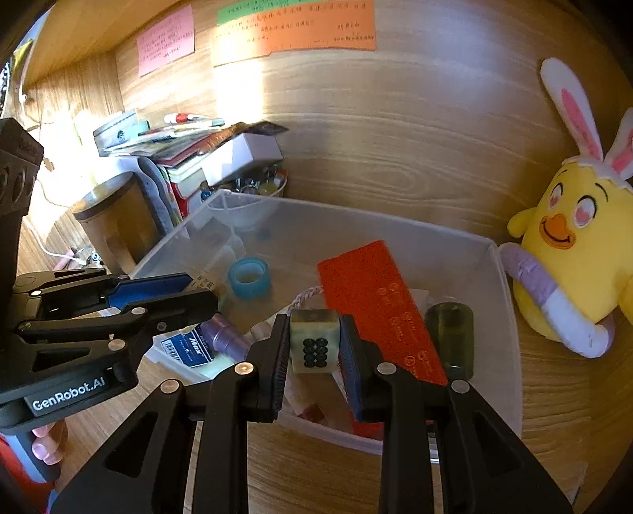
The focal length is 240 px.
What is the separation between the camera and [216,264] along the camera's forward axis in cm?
23.8

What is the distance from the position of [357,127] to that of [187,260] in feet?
0.73

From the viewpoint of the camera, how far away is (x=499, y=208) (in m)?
0.23

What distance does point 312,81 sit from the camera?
218 mm

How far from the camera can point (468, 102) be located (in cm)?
17.0

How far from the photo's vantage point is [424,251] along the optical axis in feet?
0.60

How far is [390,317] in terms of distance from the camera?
5.37 inches

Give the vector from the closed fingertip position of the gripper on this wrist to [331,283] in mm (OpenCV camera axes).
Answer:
(12, -22, 35)

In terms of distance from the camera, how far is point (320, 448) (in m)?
0.13

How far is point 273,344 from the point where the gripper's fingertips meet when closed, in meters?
0.04

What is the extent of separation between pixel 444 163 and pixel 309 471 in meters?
0.31

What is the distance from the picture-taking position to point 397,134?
229mm

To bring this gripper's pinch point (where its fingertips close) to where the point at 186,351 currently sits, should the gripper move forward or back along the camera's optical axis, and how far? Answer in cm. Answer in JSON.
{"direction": "forward", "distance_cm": 2.3}

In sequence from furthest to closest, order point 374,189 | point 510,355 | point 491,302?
point 374,189, point 491,302, point 510,355

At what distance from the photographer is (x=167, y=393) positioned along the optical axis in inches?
2.43

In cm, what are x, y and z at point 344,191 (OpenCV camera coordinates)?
(4.1, -8.9, 29.8)

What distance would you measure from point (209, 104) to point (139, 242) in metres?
0.21

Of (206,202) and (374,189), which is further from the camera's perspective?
(374,189)

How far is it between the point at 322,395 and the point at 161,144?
0.927 ft

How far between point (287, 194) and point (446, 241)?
0.731 feet

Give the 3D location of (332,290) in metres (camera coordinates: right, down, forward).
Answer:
(0.013, 0.019, 0.161)

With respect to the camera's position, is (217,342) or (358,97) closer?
(217,342)

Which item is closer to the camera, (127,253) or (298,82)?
(127,253)

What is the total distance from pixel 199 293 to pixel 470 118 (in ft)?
0.93

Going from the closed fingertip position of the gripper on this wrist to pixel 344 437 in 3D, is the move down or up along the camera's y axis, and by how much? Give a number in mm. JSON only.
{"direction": "down", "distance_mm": 32}

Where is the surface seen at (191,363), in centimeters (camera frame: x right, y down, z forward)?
(-9.0, 7.5, 15.5)

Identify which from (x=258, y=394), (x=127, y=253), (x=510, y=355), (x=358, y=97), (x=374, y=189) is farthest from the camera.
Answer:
(x=374, y=189)
